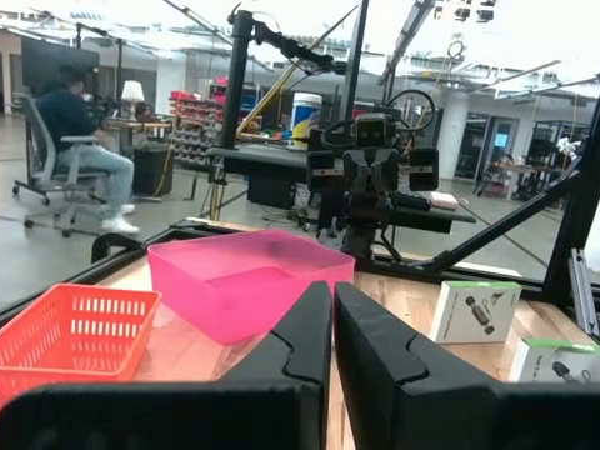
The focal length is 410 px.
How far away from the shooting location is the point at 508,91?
144.58 inches

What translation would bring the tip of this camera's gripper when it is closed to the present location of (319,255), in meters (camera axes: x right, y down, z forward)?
(0.023, 0.031, 0.564)

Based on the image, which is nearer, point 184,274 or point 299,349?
point 299,349

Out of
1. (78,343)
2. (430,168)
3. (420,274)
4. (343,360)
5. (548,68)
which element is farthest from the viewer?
(548,68)

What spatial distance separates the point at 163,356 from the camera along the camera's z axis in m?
0.434

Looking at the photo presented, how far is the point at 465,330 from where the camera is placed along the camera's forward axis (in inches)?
22.05

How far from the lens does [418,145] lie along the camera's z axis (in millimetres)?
567

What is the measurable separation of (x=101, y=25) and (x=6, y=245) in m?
2.646

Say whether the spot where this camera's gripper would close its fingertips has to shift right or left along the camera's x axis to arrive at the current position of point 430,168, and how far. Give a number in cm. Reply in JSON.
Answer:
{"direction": "right", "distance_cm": 17.2}

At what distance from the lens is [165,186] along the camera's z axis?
12.480 feet

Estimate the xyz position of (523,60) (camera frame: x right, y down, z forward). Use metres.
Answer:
(1.958, -1.443, 3.549)

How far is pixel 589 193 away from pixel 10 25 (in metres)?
5.106

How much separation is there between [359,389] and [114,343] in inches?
16.89

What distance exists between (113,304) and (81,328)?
0.041 meters

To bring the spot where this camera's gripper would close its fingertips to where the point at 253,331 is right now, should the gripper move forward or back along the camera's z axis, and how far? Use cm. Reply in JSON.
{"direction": "forward", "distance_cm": 37.8}

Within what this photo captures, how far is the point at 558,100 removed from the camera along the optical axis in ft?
11.997

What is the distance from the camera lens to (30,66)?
11.009 feet

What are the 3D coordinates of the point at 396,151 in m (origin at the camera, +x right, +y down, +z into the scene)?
(0.131, -0.099, 0.551)

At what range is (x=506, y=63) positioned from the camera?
140.53 inches

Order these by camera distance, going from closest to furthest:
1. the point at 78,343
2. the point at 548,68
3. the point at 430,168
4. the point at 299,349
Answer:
the point at 299,349 → the point at 78,343 → the point at 430,168 → the point at 548,68

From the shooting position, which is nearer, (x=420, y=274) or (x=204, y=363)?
(x=204, y=363)

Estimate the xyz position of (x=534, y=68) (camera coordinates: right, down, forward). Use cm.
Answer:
(204.9, -137.2, 353.4)

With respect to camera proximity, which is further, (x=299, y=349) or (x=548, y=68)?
(x=548, y=68)

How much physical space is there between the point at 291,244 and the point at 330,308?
629 millimetres

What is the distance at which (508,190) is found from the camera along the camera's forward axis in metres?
3.732

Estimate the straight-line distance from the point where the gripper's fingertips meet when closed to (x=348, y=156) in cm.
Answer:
46.1
